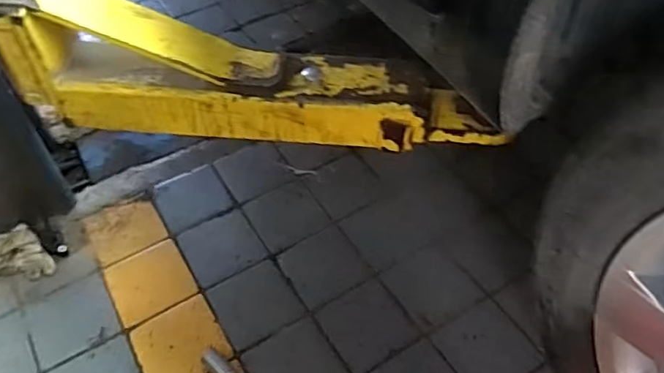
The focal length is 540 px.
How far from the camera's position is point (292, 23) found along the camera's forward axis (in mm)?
1668

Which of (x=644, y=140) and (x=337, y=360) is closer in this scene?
(x=644, y=140)

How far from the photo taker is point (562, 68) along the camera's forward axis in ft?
1.752

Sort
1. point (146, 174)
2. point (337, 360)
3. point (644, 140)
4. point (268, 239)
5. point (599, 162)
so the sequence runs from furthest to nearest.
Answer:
point (146, 174) → point (268, 239) → point (337, 360) → point (599, 162) → point (644, 140)

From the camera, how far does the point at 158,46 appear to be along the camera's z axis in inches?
26.66

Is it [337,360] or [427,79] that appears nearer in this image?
[427,79]

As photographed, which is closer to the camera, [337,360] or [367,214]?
[337,360]

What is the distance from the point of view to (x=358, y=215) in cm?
118.9

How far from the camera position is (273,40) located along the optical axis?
162.9 centimetres

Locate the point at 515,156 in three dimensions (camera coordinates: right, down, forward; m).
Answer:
(0.370, -0.060, 1.090)

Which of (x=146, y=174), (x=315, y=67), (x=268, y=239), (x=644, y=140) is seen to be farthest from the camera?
(x=146, y=174)

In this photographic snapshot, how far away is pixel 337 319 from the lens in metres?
1.035

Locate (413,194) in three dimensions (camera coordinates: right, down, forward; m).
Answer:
(0.180, 0.019, 1.184)

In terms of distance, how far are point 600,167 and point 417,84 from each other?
1.029ft

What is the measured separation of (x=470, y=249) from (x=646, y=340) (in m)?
0.608

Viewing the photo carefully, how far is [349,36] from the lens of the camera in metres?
1.631

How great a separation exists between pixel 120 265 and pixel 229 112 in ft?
1.897

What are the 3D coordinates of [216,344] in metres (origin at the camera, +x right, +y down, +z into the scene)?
(-0.215, 0.293, 1.001)

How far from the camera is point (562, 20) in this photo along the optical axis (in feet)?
1.571

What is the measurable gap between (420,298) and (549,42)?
0.670m

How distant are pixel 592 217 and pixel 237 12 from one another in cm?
147.9

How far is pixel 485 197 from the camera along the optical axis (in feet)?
3.694

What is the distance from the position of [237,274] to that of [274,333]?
0.511 ft
